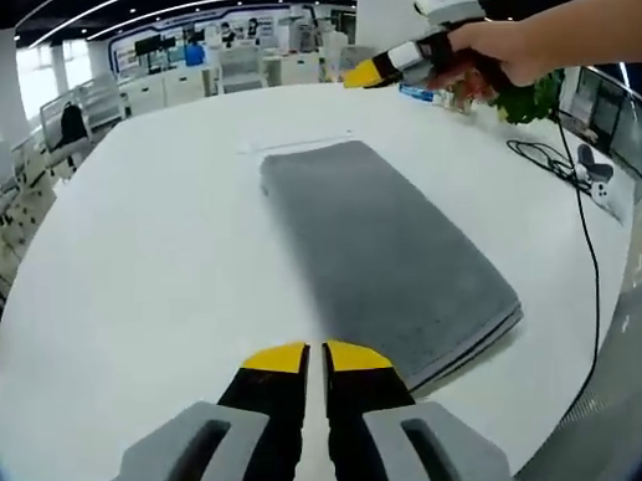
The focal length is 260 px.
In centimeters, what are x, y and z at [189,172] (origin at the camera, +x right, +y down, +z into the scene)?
(-22.7, -11.4, 40.3)

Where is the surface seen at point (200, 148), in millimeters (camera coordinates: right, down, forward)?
(-248, -184, 476)

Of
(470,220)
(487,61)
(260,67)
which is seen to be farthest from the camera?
(260,67)

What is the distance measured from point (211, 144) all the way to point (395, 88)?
0.854 m

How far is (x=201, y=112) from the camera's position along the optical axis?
2.247 feet

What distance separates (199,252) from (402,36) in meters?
3.287

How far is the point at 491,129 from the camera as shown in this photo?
653 mm

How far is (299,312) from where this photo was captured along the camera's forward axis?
8.74 inches

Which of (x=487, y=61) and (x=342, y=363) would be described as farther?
(x=487, y=61)

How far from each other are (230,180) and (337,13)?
22.674 feet

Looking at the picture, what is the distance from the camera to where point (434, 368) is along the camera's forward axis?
0.540 ft

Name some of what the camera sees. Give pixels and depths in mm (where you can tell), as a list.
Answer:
- grey towel (379, 250): 253 mm
- black cable (596, 281)
- large white table (149, 255): 263 mm
- leafy green plant (534, 95): 467 mm

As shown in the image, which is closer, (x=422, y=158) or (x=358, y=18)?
(x=422, y=158)

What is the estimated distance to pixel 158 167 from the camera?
1.391 ft

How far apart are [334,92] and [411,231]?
770mm

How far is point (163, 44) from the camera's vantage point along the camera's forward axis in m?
3.515

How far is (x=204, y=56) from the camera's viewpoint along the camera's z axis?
2376mm

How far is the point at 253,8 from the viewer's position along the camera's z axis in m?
4.202
